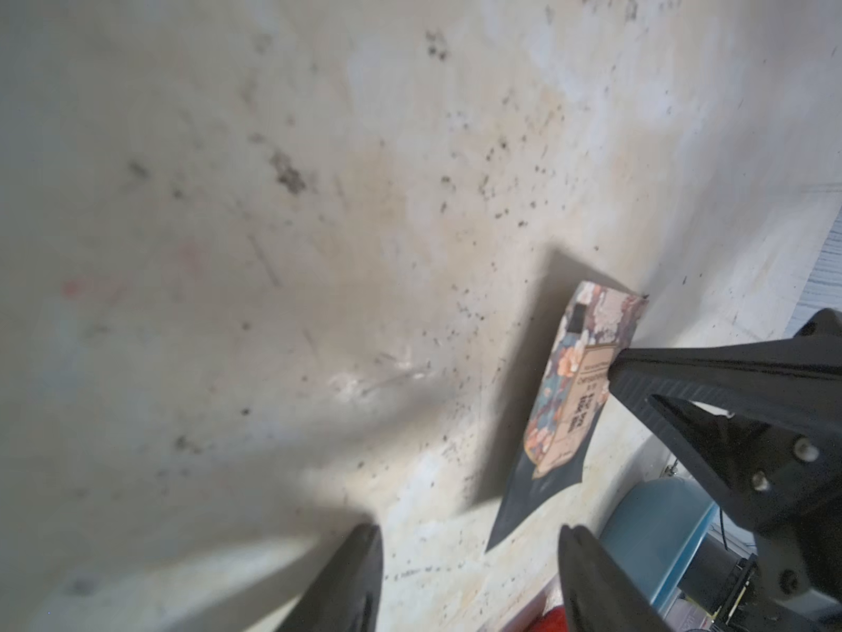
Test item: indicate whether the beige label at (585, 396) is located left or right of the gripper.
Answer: It's right for the beige label at (585, 396).
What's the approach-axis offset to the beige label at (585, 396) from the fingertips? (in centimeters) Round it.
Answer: Close to 5 cm.
